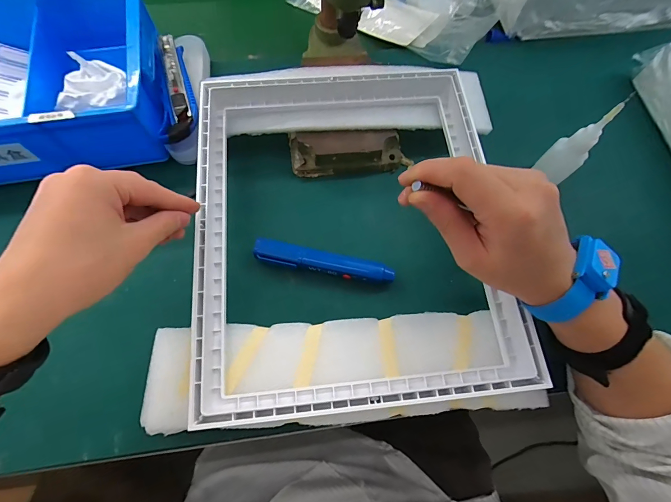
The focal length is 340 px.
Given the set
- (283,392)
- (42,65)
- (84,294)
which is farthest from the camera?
(42,65)

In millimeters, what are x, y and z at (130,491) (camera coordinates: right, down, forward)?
(-428, 503, 718)

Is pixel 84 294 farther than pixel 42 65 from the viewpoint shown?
No

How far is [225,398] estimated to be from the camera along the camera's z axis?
27.2 centimetres

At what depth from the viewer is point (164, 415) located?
0.895ft

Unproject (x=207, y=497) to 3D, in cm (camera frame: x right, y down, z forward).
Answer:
(-18.0, 34.8, 48.5)

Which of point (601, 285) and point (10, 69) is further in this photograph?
point (10, 69)

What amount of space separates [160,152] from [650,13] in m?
0.62

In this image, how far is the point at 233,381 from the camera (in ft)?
0.93

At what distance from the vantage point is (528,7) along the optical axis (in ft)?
1.40

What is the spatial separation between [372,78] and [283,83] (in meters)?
0.10

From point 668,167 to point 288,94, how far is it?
462mm

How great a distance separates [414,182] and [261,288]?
0.649 ft

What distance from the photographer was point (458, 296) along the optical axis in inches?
13.21

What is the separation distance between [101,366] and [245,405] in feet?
0.51

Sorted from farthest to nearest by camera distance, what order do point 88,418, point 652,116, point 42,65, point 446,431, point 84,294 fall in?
point 446,431 → point 652,116 → point 42,65 → point 88,418 → point 84,294

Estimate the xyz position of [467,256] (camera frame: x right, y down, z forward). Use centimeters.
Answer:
(9.0, 0.4, 23.5)

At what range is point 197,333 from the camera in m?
0.27

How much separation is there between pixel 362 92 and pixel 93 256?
29.6cm

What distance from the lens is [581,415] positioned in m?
0.31

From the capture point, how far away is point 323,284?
354mm

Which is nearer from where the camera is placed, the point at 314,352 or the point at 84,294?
the point at 84,294

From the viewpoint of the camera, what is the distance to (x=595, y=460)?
1.025 feet
